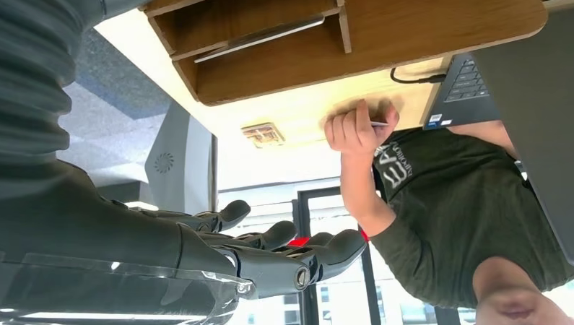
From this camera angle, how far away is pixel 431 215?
0.82 metres

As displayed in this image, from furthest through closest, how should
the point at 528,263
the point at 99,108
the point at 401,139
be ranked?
the point at 99,108 → the point at 401,139 → the point at 528,263

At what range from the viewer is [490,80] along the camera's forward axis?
300mm

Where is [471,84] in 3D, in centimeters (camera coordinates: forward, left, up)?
(43.6, -25.7, 10.9)

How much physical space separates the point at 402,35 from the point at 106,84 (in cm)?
177.4

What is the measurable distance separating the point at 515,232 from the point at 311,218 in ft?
10.13

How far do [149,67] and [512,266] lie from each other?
2.724 feet

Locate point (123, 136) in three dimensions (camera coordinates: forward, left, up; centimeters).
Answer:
(214.6, 115.1, 18.0)

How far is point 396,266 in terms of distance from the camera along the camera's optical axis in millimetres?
815

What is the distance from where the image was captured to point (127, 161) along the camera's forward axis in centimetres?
254.4

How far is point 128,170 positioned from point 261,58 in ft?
9.51

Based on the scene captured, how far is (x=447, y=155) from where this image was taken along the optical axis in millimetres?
851

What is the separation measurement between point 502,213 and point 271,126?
0.63 meters

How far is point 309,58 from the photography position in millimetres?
184

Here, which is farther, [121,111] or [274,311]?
[274,311]

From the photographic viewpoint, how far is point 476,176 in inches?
32.06

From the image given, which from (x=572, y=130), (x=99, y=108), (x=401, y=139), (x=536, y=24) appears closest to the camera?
(x=536, y=24)

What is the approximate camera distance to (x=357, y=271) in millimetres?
3259

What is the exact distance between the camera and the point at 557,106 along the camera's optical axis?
0.27 metres

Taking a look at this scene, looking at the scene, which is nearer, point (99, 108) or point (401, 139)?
point (401, 139)

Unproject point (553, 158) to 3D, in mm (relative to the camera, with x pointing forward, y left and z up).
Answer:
(253, -214, 3)

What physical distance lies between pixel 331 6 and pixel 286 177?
126.43 inches

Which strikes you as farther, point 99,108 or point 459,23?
point 99,108
